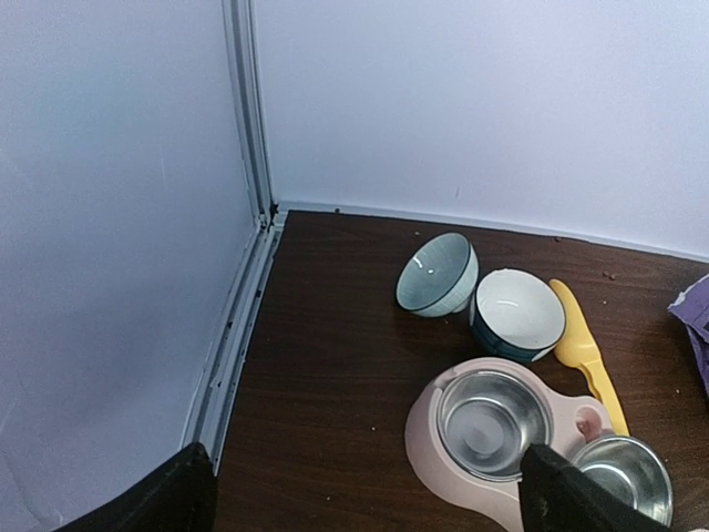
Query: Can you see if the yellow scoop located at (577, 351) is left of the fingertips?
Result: No.
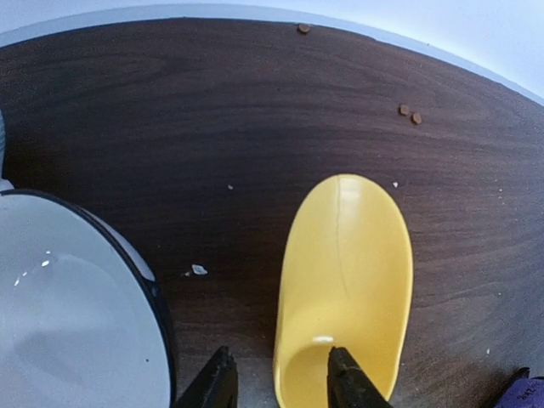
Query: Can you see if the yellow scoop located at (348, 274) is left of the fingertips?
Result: No.
